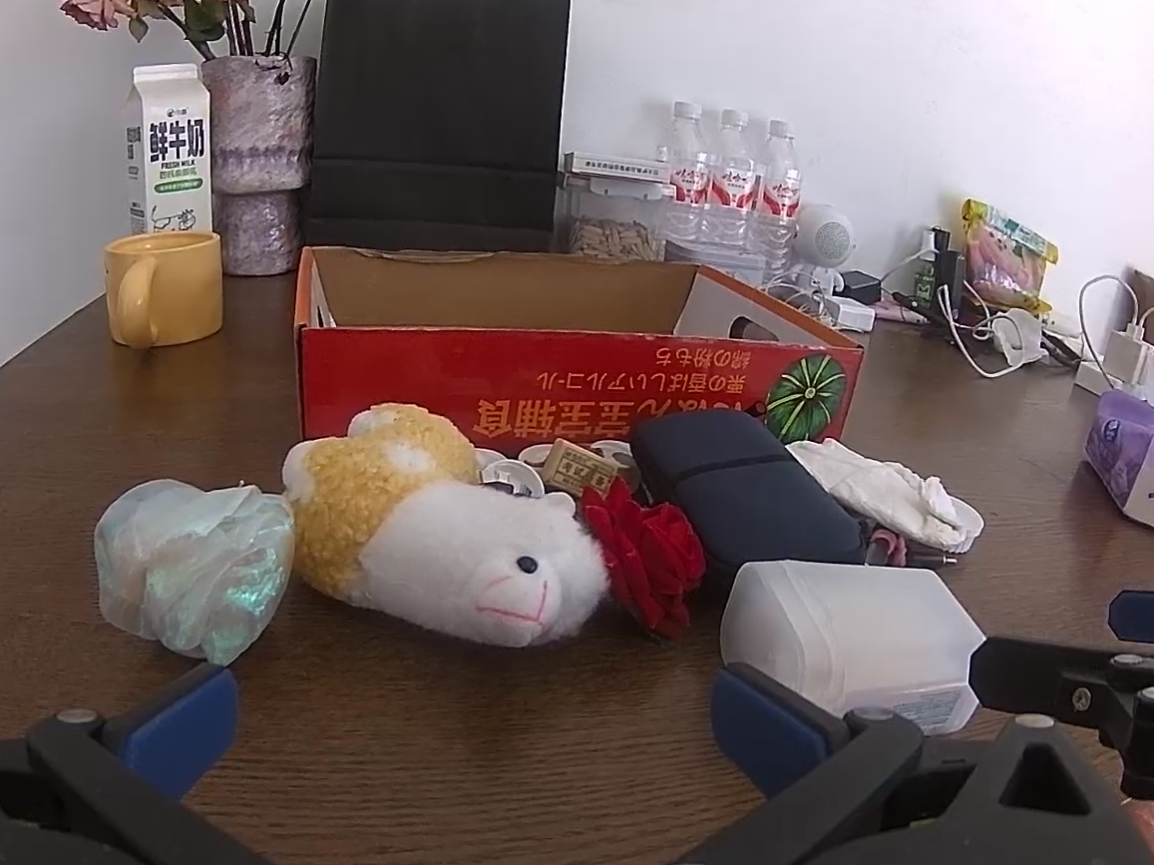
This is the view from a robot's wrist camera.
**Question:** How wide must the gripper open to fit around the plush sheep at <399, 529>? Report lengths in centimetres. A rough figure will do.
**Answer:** Around 12 cm.

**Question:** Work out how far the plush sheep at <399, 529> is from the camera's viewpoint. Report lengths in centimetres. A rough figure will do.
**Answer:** Around 24 cm.

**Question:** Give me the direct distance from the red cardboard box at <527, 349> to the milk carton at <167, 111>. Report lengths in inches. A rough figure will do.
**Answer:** Around 20 in.

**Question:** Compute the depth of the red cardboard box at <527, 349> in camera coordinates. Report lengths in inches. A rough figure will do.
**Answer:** Around 14 in.

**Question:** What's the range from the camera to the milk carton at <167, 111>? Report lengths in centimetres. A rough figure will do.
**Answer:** Around 61 cm.

